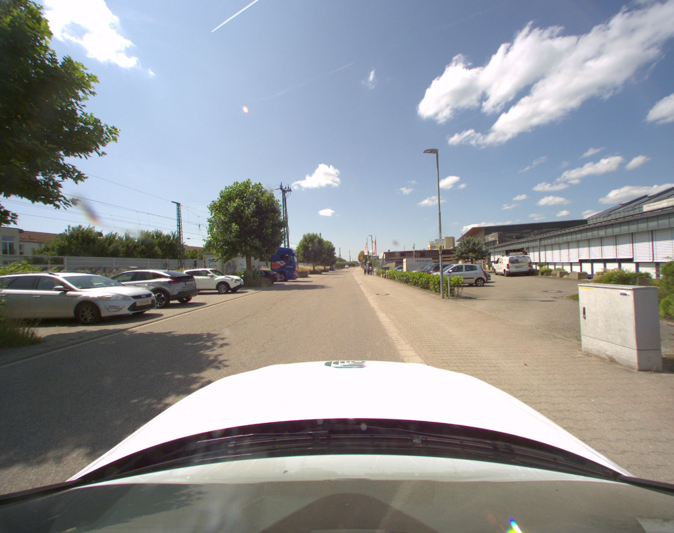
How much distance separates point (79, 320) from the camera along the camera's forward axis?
7084 mm

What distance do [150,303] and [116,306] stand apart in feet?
3.01

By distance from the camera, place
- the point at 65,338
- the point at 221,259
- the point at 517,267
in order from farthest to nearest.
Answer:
the point at 221,259, the point at 517,267, the point at 65,338

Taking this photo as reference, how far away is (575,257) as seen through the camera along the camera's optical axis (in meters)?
17.7

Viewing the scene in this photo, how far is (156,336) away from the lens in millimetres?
5927

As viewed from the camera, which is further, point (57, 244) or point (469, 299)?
point (57, 244)

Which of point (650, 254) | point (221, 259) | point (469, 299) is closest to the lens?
point (469, 299)

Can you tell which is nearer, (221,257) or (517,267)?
(221,257)

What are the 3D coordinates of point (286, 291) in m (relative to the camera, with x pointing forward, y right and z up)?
(16.26, -3.55, -1.70)

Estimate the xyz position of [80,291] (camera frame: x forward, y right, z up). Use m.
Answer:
(7.20, -7.45, -0.73)

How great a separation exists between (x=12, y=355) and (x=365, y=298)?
10441 millimetres

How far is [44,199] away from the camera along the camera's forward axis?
581 cm

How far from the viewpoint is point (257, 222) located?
19290 mm

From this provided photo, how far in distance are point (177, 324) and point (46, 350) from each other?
2533 millimetres

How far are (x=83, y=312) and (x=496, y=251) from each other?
40.7 meters

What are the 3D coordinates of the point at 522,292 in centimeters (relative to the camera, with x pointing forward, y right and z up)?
(1244, 890, -132)

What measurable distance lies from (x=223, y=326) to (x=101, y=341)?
2442 mm

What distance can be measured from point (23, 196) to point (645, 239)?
74.3 feet

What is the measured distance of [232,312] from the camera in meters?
9.00

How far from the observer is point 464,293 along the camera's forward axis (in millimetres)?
12490

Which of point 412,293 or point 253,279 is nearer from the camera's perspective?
point 412,293

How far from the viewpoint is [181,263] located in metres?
43.5

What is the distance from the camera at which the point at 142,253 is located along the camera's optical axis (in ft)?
127
